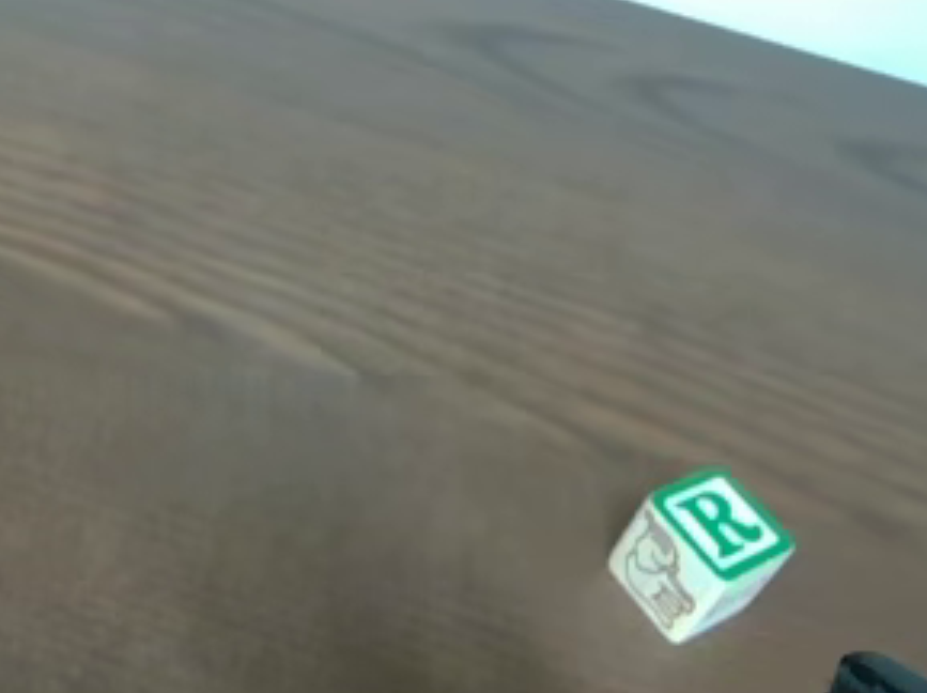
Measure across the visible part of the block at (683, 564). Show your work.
True size: about 4.0 cm
Endpoints: (643, 605), (750, 499)
Size in pixels = sqrt((750 - 643)^2 + (605 - 499)^2) = 151 px
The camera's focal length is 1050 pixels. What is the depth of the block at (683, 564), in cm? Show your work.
Depth = focal length * true size / size in pixels = 1050 * 4.0 / 151 = 27.8 cm
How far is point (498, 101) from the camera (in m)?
0.470
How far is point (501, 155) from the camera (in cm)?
43.9
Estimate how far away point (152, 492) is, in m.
0.285
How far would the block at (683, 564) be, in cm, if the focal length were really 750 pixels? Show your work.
Depth = focal length * true size / size in pixels = 750 * 4.0 / 151 = 19.9 cm
